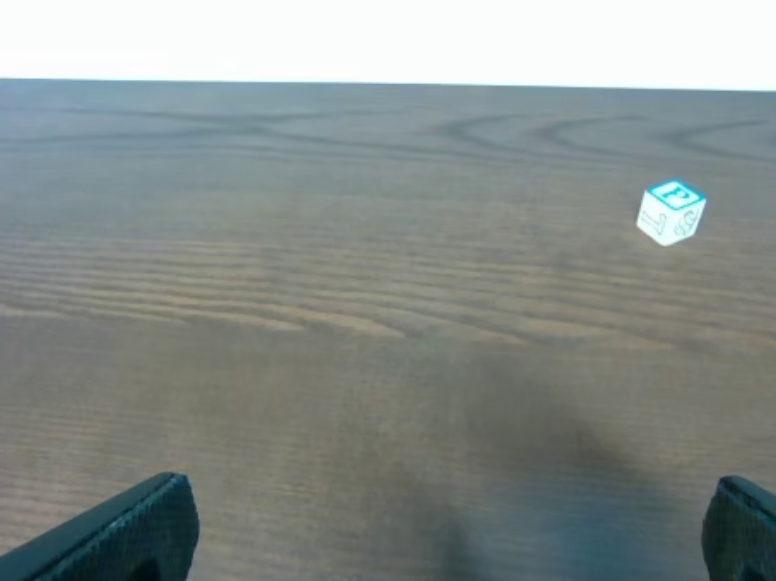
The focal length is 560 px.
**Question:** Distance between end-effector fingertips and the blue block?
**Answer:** 325 millimeters

